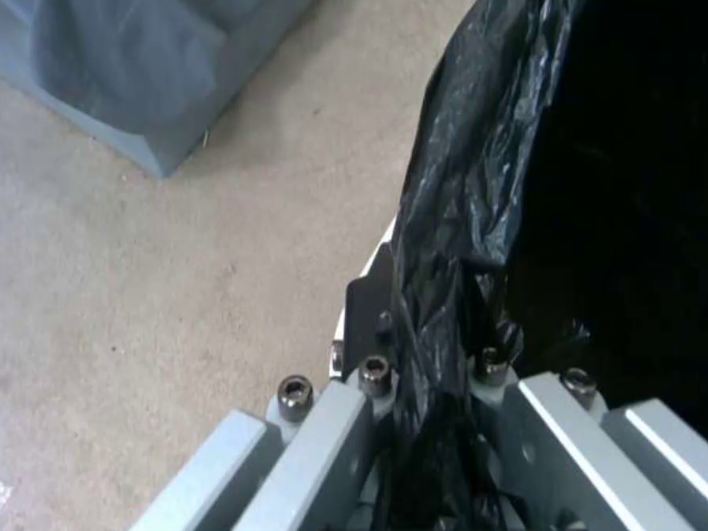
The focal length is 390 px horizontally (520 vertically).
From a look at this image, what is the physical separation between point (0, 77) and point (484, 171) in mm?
918

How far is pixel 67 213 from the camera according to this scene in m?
0.568

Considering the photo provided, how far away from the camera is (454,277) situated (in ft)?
0.334

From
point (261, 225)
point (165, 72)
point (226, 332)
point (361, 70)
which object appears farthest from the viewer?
point (361, 70)

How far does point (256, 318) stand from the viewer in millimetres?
492

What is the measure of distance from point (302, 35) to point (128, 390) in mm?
530

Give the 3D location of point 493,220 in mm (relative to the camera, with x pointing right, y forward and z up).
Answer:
(37, 102, 9)

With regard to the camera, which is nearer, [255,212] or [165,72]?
[165,72]

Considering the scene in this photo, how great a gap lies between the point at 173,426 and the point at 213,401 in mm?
47

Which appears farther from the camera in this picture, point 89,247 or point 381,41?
point 381,41

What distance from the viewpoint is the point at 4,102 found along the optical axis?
0.669 m

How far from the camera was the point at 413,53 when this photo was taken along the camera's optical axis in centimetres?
68.9

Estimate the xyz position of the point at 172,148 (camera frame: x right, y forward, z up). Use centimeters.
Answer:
(-26.5, 57.3, 12.9)

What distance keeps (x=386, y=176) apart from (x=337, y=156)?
3.13 inches

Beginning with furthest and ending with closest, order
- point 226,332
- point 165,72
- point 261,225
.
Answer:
point 261,225 > point 226,332 > point 165,72

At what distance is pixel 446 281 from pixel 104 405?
483 millimetres

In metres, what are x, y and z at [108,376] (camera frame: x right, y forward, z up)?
(-0.294, 0.464, -0.100)

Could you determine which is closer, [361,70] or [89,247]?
[89,247]

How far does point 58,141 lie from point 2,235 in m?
0.141

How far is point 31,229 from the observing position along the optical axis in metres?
0.557

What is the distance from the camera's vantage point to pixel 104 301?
0.506 meters

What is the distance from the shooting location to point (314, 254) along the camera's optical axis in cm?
52.9

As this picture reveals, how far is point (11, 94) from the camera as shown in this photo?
2.225 feet
